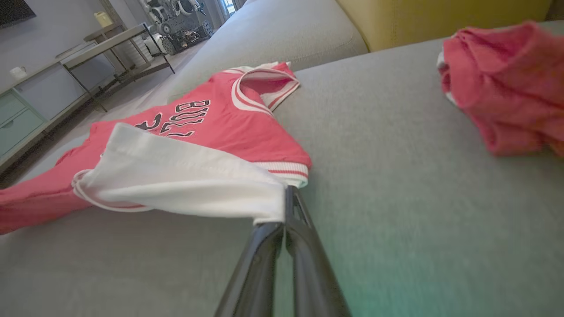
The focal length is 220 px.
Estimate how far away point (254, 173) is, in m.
0.115
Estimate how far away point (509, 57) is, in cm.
11.6
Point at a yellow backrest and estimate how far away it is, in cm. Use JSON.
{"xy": [394, 22], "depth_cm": 40.9}
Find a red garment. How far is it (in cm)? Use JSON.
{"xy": [502, 66], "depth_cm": 10.6}
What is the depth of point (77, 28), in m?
2.214
